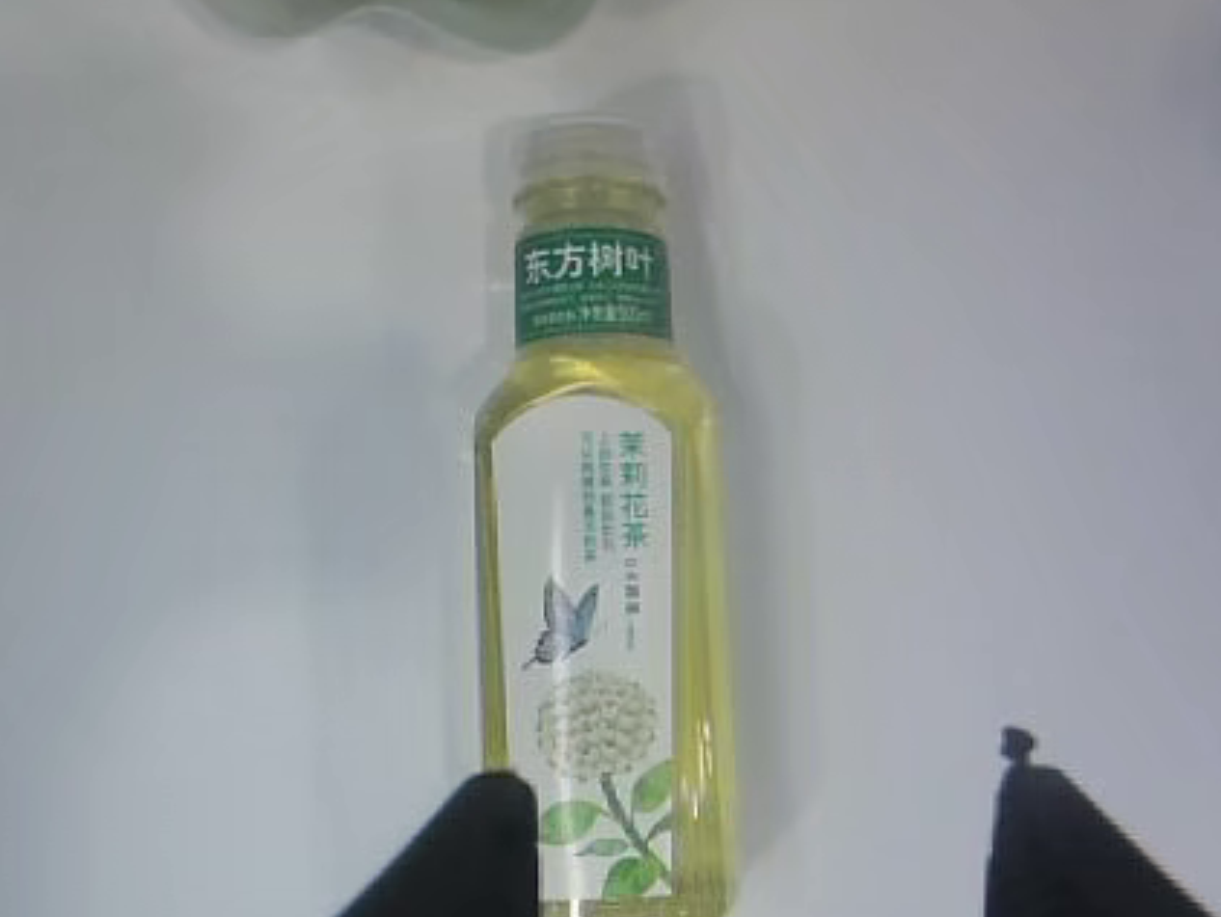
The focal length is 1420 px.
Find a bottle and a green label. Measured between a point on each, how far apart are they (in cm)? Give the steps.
Bottle: pixel (603, 626), depth ≈ 33.8 cm
Green label: pixel (583, 279), depth ≈ 35.9 cm
Difference in the image plane ≈ 8.6 cm
Depth difference = 35.9 − 33.8 = 2.1 cm
Straight-line distance = √(difference in the image plane² + depth difference²) = √(8.6² + 2.1²) = 8.9 cm
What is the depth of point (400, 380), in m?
0.409
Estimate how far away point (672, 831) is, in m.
0.335
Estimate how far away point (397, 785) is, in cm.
39.8
